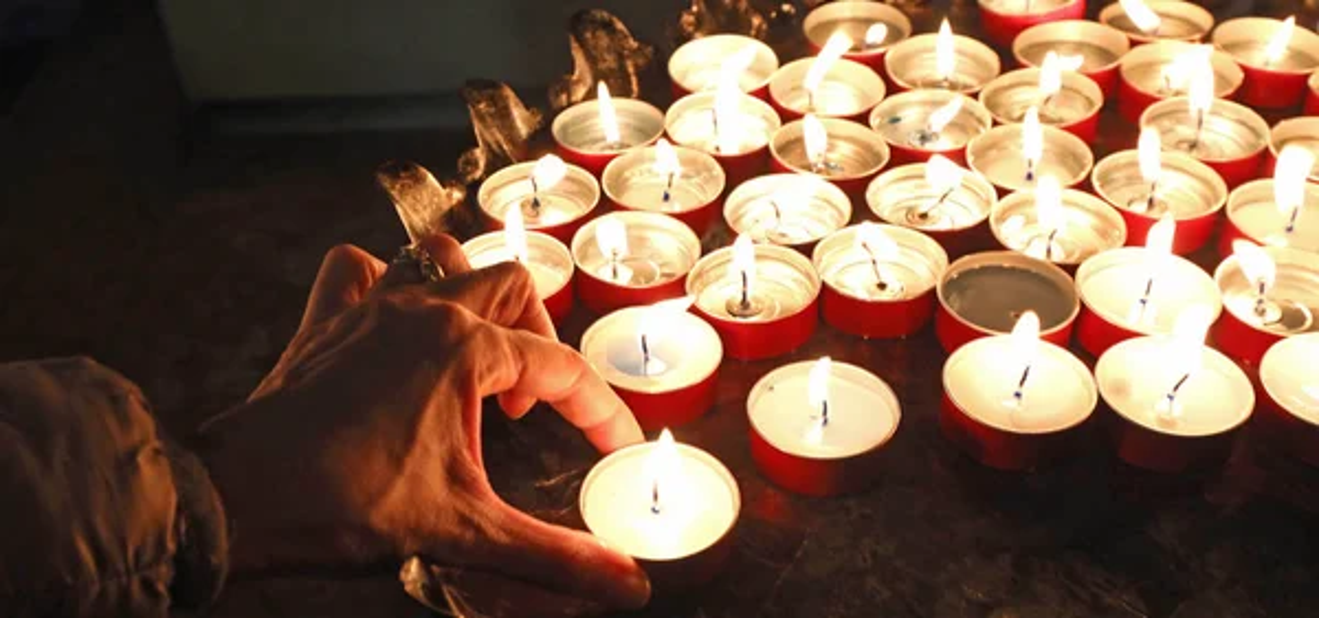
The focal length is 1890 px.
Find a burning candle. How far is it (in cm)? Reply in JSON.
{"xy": [1175, 396], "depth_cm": 64.8}
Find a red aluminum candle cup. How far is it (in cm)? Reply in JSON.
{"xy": [1021, 418], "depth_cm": 65.1}
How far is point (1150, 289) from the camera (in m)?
0.695
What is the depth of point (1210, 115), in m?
0.800
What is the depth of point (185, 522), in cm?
50.2
